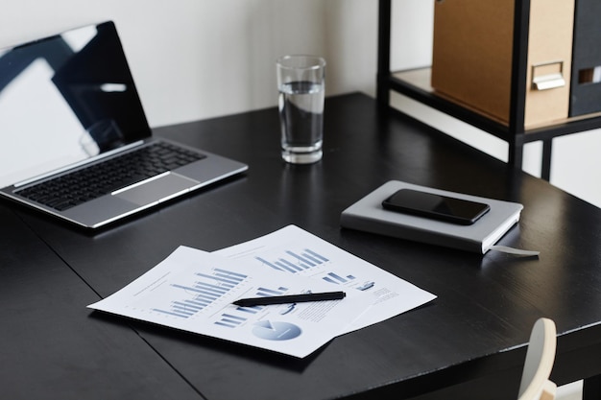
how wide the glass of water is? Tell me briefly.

It measures about 0.06 metres.

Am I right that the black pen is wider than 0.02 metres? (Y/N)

N

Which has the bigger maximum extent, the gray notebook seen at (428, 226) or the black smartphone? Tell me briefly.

my pick is the gray notebook

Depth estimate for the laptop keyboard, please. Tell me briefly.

1.84 metres or so.

